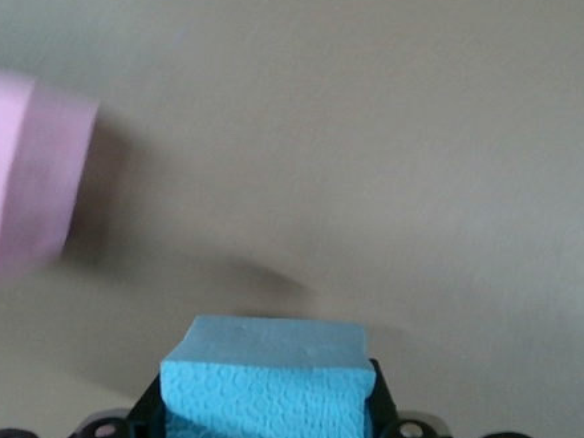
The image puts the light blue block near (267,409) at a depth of 0.134 m.
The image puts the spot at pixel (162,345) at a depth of 0.221 m.
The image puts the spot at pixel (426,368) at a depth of 0.225 m.
